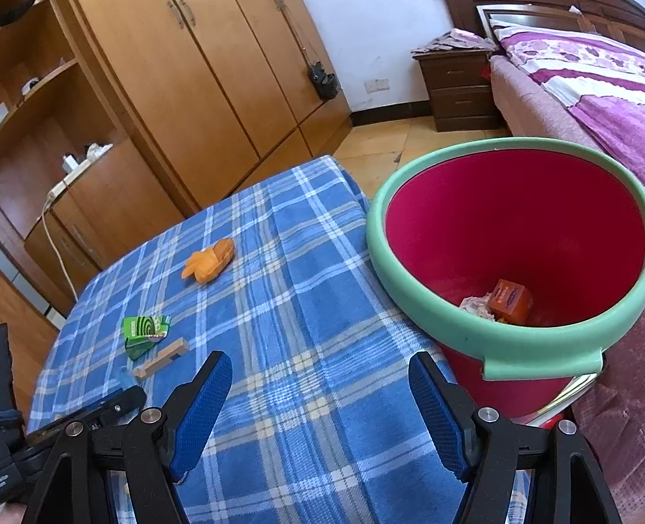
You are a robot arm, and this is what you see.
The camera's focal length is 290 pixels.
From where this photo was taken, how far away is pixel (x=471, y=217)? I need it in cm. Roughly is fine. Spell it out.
thirty-one centimetres
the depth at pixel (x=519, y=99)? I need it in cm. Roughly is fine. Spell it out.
seventy-six centimetres
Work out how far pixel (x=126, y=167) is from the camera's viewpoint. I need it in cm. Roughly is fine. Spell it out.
seventy-five centimetres
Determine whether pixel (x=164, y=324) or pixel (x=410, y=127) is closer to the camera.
pixel (x=164, y=324)
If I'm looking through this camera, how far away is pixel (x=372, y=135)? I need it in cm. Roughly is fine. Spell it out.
one hundred ninety centimetres
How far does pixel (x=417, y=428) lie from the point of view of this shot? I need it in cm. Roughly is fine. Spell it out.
thirteen centimetres
